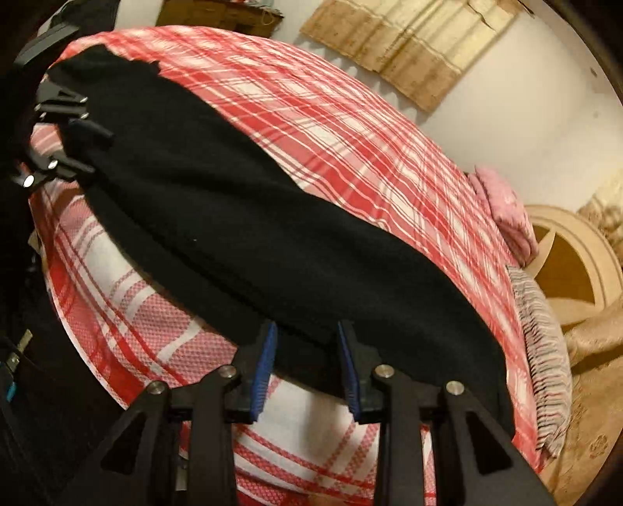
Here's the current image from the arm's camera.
Estimate the camera's range to the spot at (126,125). A rough figure will do. Answer in a sentence. -> The estimated depth of the spot at (126,125) from the camera is 0.16 m.
Estimate the camera's range to the spot at (276,451). A rough figure will do. Answer in a sentence. -> The estimated depth of the spot at (276,451) from the camera is 0.09 m.
Estimate the camera's range to the spot at (423,248). A rough figure will do. Answer in a sentence. -> The estimated depth of the spot at (423,248) from the camera is 0.28 m.
Estimate the camera's range to the spot at (141,139). A rough figure will do. Answer in a sentence. -> The estimated depth of the spot at (141,139) from the camera is 0.16 m.
